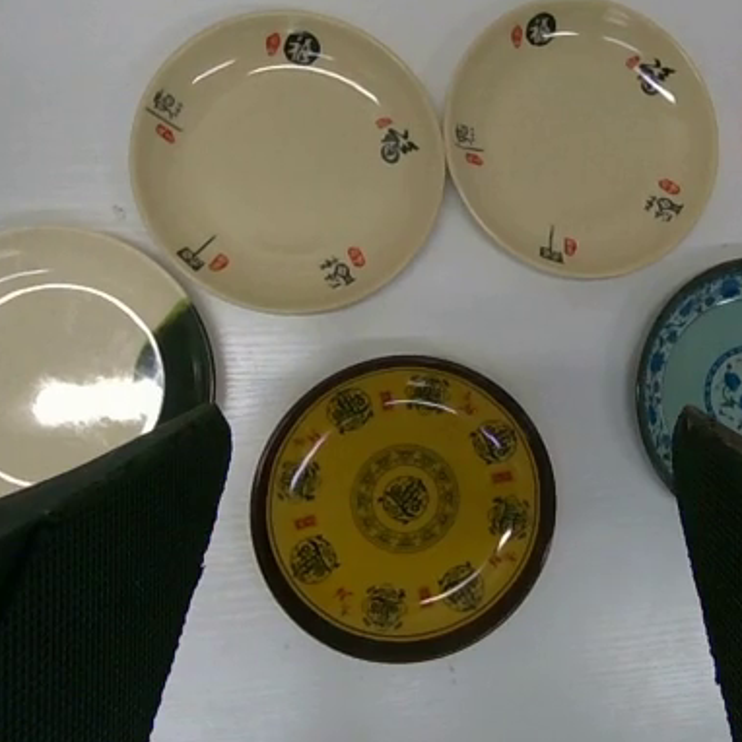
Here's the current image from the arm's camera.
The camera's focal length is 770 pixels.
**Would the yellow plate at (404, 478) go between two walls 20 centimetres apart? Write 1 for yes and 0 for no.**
1

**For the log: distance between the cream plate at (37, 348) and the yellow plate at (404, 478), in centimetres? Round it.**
~19 centimetres.

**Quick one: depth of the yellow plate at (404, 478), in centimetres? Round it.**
~39 centimetres.

